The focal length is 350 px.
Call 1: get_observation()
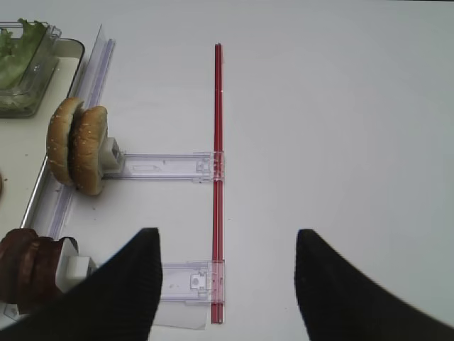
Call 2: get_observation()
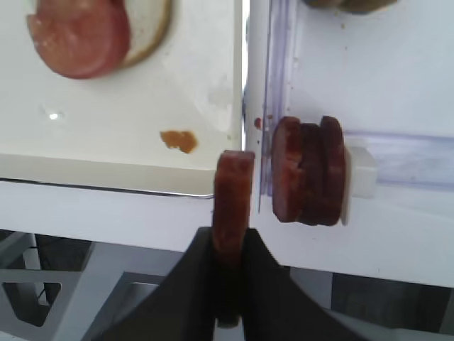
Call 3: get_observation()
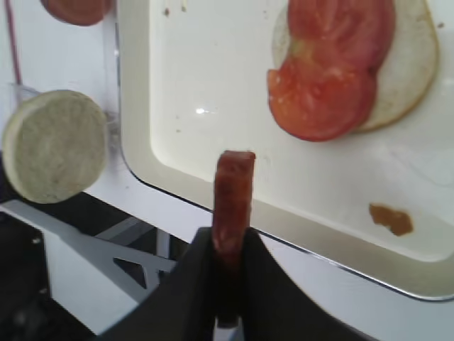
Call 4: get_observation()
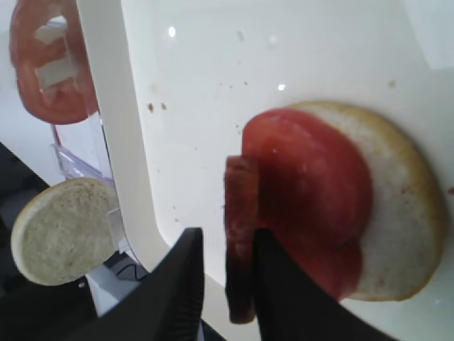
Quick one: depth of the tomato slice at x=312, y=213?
0.129 m

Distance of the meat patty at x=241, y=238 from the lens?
0.101 m

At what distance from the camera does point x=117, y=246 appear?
0.291 m

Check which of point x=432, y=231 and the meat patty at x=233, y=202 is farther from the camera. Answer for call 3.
point x=432, y=231

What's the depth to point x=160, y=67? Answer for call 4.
0.207 m

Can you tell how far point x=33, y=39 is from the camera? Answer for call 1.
0.450 m

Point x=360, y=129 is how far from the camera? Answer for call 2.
0.220 m

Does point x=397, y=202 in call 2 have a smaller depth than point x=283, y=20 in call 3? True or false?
false

